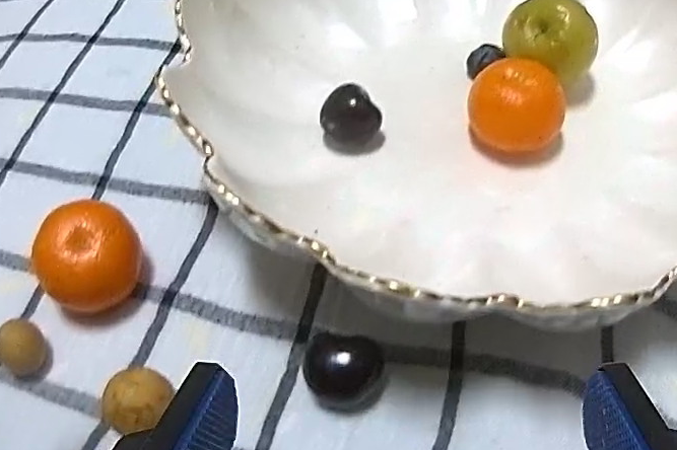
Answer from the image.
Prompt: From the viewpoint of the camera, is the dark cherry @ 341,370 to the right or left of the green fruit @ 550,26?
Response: left

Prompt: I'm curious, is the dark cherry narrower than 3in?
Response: Yes

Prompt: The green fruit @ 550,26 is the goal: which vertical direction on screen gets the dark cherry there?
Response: up

